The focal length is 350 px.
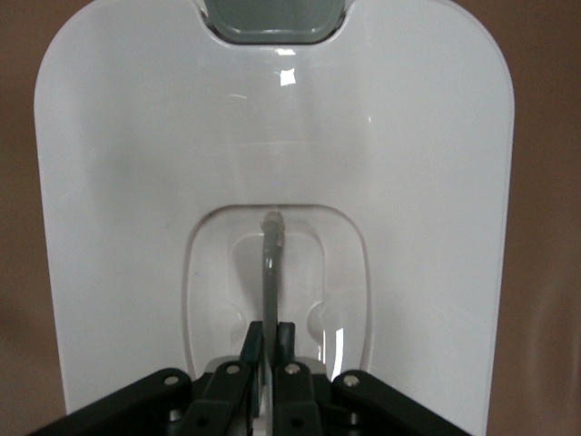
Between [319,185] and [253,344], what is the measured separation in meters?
0.080

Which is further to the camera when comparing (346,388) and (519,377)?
(519,377)

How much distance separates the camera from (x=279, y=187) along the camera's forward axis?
6.83 inches

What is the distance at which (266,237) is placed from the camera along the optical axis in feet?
0.580

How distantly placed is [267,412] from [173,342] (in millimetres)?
78

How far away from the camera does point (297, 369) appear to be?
0.390 ft

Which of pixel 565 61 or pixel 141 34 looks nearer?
pixel 141 34

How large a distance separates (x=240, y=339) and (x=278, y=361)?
65 millimetres

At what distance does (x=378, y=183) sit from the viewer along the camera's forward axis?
6.78 inches

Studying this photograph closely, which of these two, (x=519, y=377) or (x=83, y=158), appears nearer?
(x=83, y=158)

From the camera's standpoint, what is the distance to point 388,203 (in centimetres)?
17.3

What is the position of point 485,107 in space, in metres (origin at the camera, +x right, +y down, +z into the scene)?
(0.089, -0.053, 0.162)

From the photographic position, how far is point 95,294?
7.19 inches

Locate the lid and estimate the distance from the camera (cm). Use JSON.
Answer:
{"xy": [272, 135], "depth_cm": 16.8}

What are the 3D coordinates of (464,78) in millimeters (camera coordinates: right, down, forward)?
(78, -66, 160)

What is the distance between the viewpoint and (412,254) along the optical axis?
17.6cm

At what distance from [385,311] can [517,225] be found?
0.385 metres

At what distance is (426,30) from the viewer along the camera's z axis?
0.155 m
